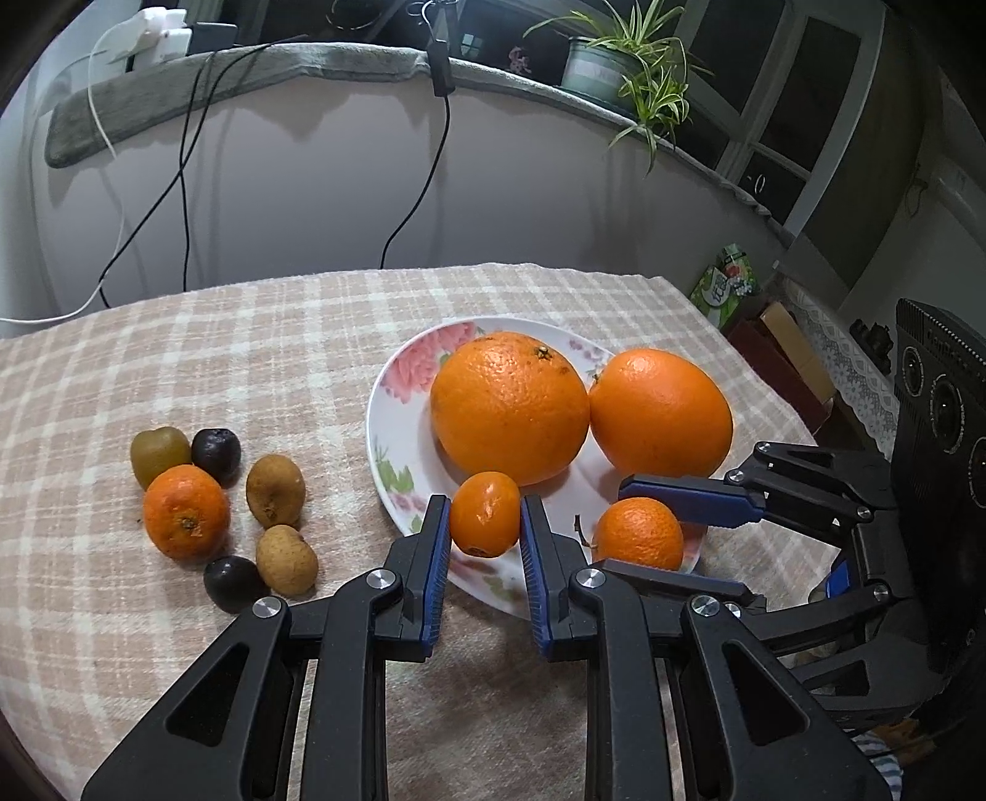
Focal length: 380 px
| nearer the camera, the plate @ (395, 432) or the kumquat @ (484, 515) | the kumquat |
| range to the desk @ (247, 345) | 19.7 centimetres |
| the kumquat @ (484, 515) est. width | 2.1 centimetres |
